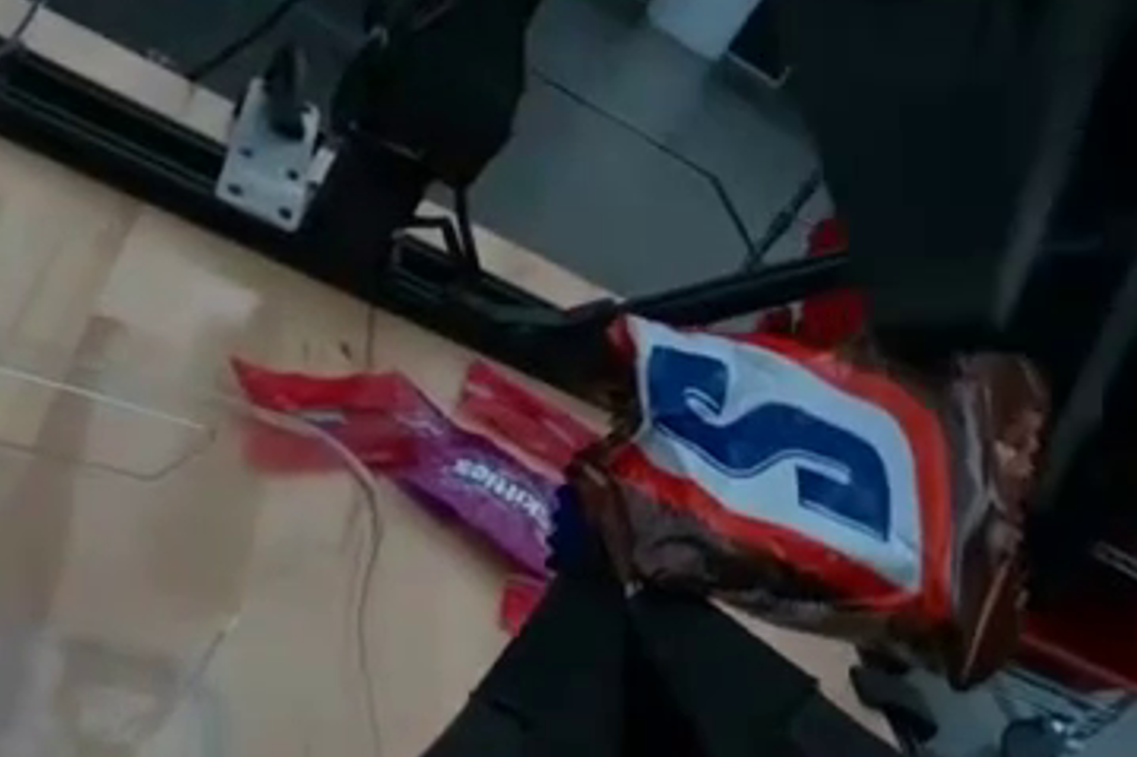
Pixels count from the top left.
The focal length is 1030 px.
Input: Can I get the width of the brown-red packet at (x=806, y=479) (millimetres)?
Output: 28 millimetres.
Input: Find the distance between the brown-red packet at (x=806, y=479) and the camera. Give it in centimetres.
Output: 10.0 centimetres.
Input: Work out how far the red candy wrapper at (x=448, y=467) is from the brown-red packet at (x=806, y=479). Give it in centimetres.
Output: 41.6 centimetres.
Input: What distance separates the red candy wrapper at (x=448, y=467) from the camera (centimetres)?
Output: 51.2 centimetres.
